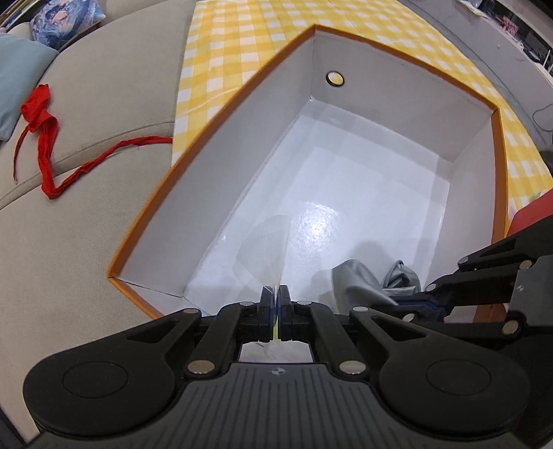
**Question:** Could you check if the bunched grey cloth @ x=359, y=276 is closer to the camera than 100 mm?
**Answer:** No.

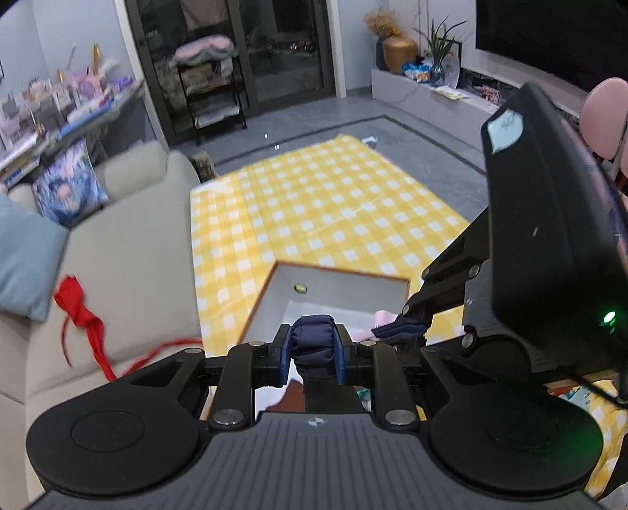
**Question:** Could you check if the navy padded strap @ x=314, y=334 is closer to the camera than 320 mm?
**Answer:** Yes.

